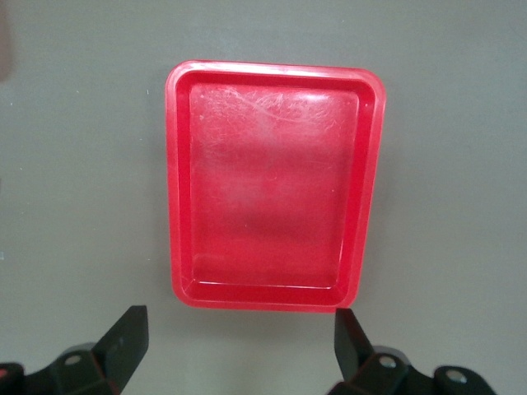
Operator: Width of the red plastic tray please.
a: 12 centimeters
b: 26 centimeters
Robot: b: 26 centimeters
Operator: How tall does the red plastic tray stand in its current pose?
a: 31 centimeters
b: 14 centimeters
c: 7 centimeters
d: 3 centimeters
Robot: d: 3 centimeters
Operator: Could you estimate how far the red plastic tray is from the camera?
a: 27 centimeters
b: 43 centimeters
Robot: b: 43 centimeters
